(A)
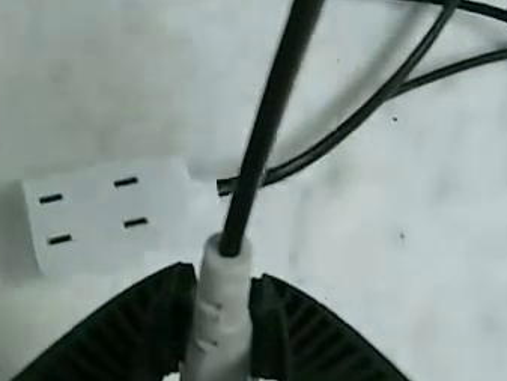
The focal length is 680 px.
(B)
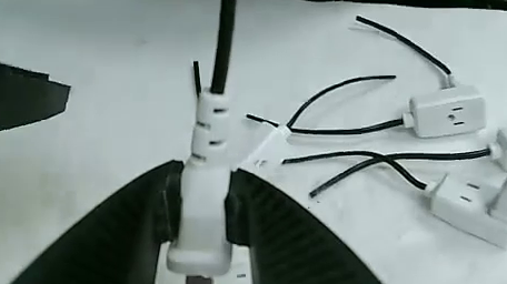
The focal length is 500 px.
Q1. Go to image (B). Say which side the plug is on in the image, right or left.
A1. Right.

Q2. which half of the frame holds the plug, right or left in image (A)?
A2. Left.

